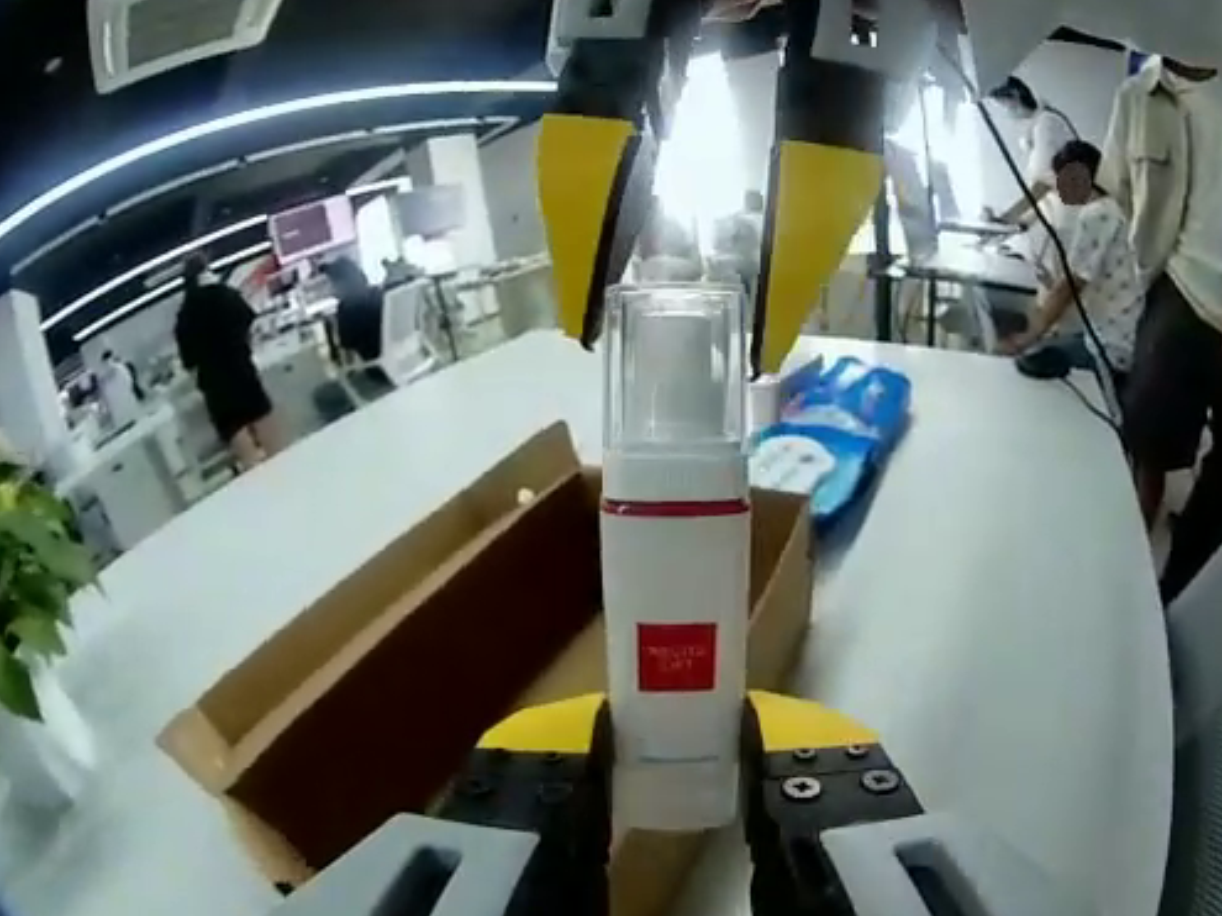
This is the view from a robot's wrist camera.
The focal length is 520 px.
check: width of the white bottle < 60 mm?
yes

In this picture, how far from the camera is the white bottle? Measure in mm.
~97 mm

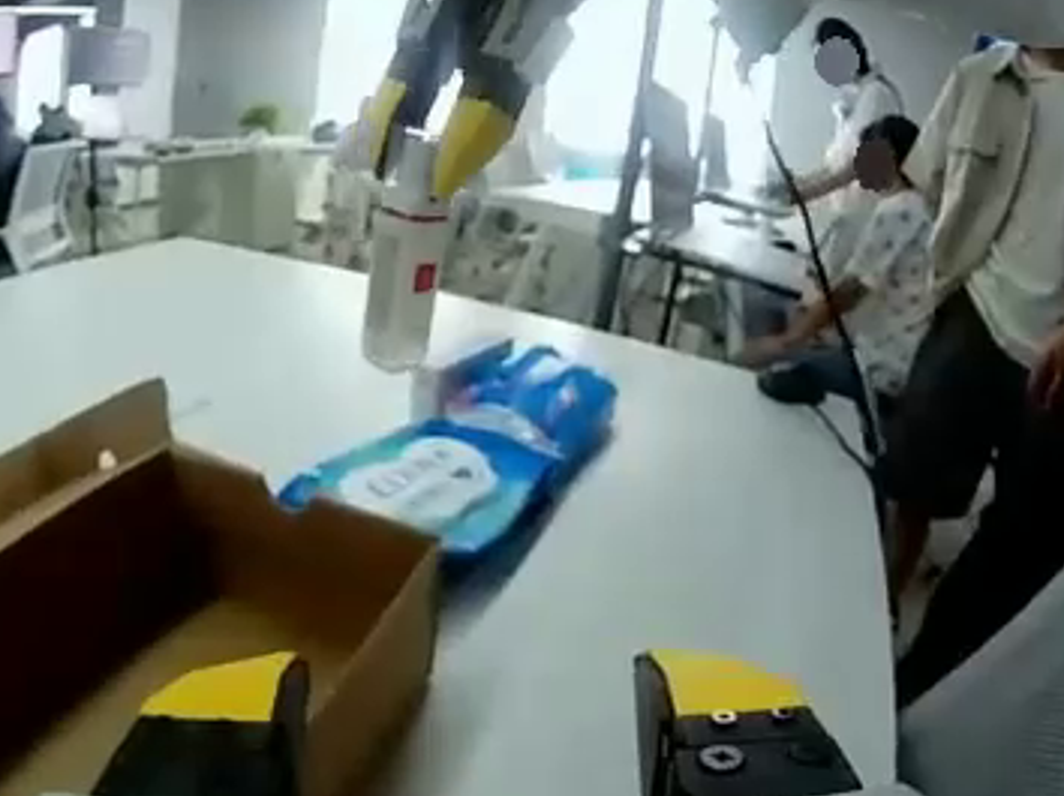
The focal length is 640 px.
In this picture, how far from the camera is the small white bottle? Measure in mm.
~288 mm

